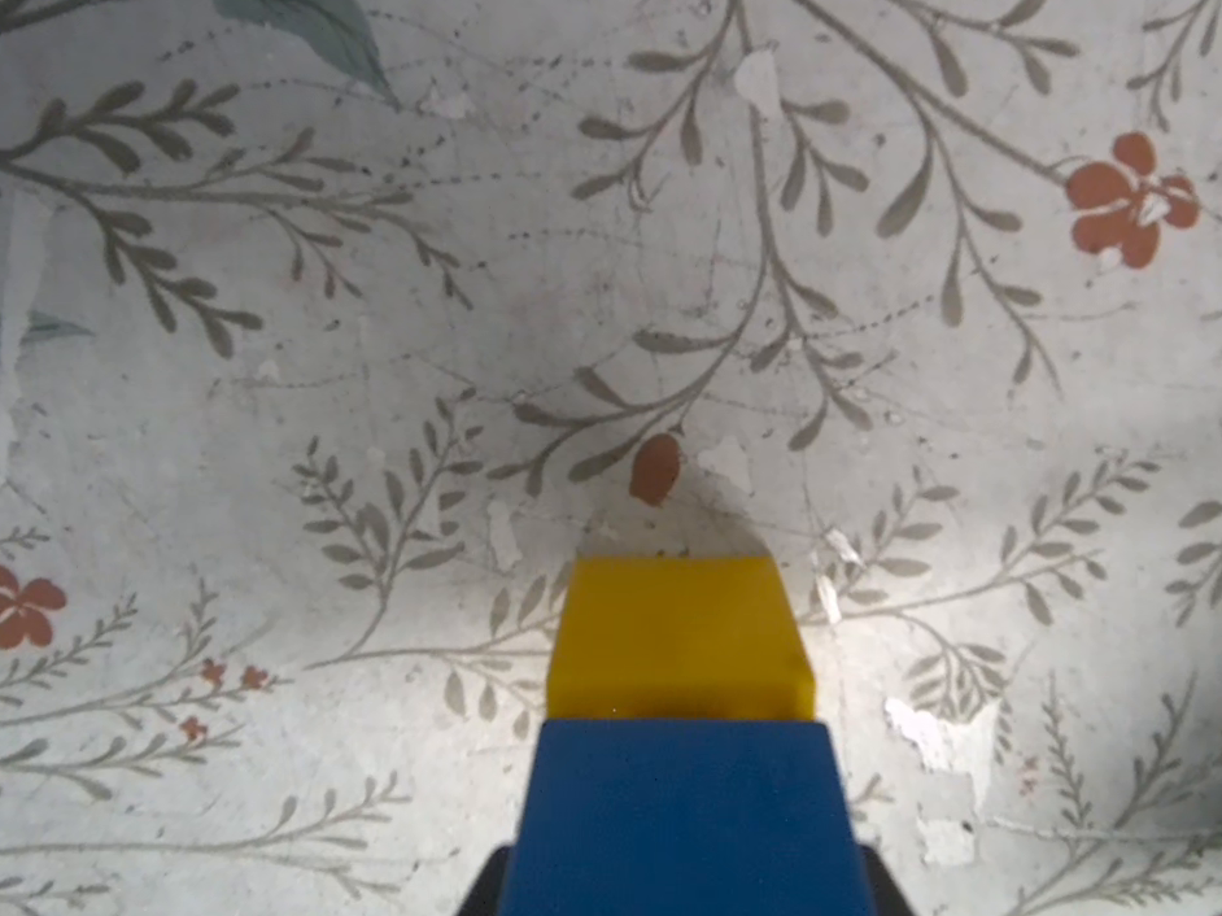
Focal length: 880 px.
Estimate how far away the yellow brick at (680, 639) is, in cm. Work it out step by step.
True size ~ 3.2 cm
Edges: (557, 639), (801, 639)
Apparent size = 801 - 557 = 244 px
Depth = focal length * true size / apparent size = 880 * 3.2 / 244 = 11.5 cm
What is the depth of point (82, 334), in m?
0.129
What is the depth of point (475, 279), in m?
0.130
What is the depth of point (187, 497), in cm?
13.4
